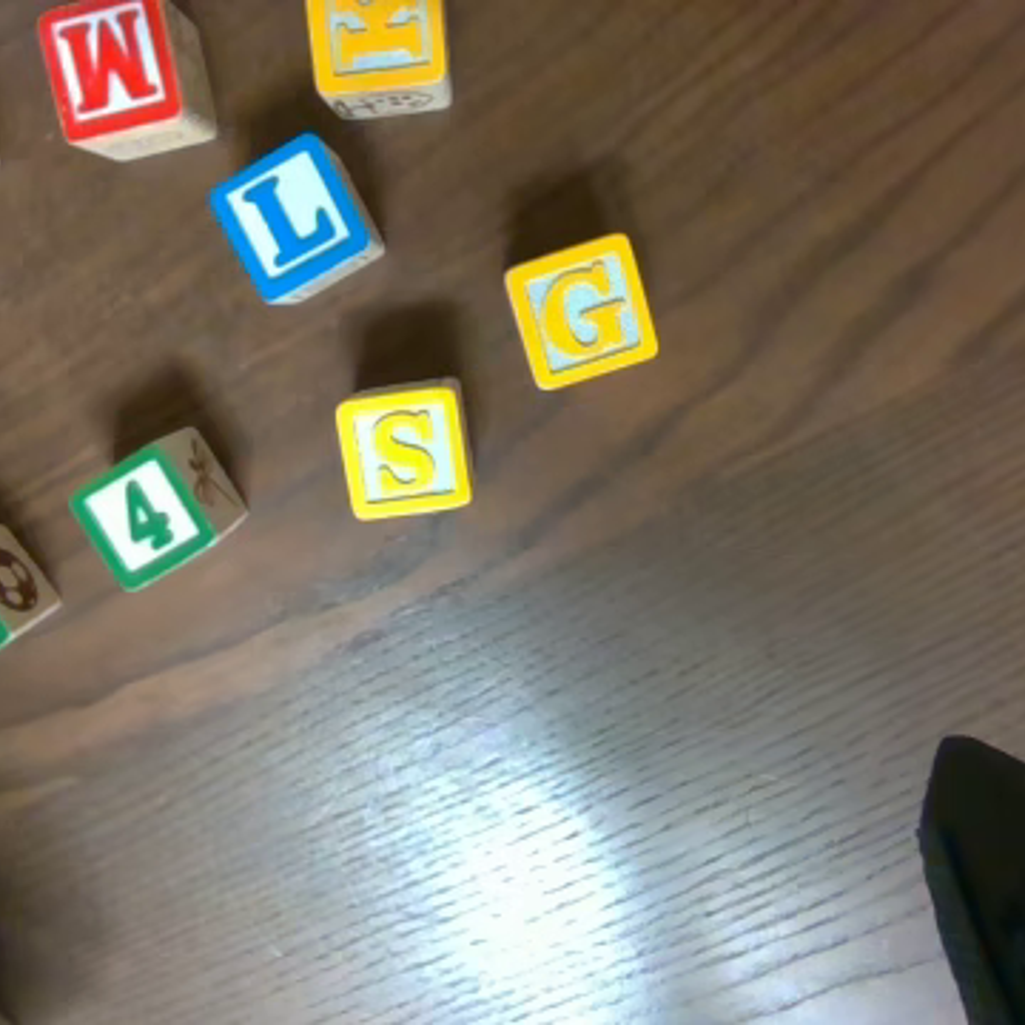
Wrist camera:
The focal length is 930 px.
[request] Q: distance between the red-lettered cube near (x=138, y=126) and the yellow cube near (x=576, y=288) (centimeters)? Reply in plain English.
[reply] That's roughly 11.0 cm.
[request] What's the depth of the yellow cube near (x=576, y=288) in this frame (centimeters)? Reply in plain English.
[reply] Around 21.6 cm.
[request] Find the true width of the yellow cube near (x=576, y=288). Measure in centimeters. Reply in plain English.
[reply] 3.0 cm wide.
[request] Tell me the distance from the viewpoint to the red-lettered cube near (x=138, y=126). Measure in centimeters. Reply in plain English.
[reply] Approximately 21.8 cm.
